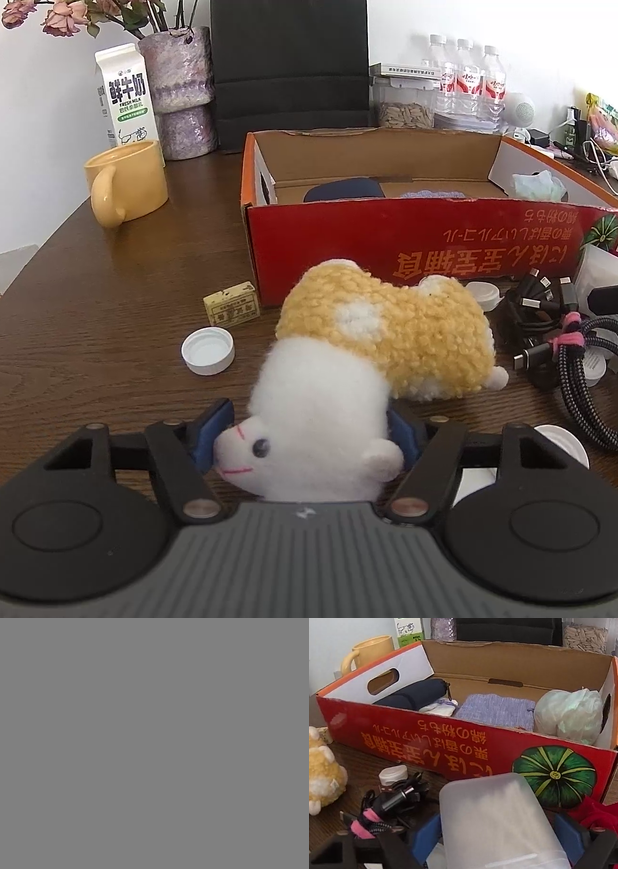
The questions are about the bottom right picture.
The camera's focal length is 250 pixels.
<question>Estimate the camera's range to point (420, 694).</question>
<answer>30.7 cm.</answer>
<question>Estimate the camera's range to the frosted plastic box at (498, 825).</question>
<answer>11.7 cm.</answer>
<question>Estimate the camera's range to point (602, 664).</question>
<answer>29.1 cm.</answer>
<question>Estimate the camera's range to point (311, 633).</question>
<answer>121.9 cm.</answer>
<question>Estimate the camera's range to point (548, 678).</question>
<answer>34.8 cm.</answer>
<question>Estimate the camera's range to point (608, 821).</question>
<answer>12.6 cm.</answer>
